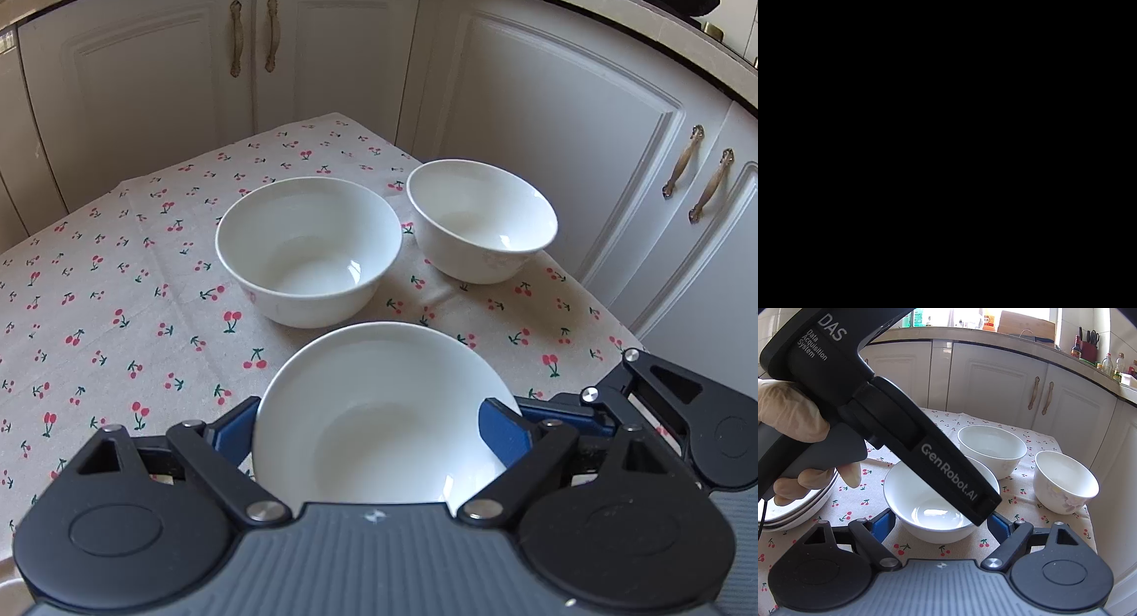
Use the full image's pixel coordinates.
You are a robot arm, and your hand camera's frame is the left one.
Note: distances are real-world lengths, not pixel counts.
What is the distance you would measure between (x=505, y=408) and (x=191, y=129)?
25.00 inches

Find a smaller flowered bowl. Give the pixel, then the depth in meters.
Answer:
(480, 219), 0.295 meters

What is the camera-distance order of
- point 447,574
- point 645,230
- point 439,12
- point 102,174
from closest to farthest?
1. point 447,574
2. point 102,174
3. point 645,230
4. point 439,12

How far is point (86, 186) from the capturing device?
0.44 m

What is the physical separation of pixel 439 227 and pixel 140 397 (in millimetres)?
205

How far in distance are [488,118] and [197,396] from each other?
71.0 centimetres

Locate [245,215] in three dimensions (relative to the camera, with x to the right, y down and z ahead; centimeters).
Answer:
(-8.4, -5.9, 21.9)

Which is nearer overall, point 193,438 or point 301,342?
point 193,438

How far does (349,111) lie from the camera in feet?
2.36

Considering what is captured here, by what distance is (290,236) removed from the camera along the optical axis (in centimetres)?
24.8

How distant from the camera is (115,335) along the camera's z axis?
7.94 inches

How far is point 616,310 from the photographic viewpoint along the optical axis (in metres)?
0.61

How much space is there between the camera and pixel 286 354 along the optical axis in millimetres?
212

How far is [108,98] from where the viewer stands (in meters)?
0.37

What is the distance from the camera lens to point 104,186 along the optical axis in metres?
0.47

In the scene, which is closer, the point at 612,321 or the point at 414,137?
the point at 612,321

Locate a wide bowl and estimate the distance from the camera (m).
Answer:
(309, 249), 0.260 m

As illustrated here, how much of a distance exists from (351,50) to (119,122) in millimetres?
452

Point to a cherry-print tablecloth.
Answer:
(106, 304)

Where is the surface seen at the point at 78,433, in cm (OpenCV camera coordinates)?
(-17.9, 7.4, 15.7)
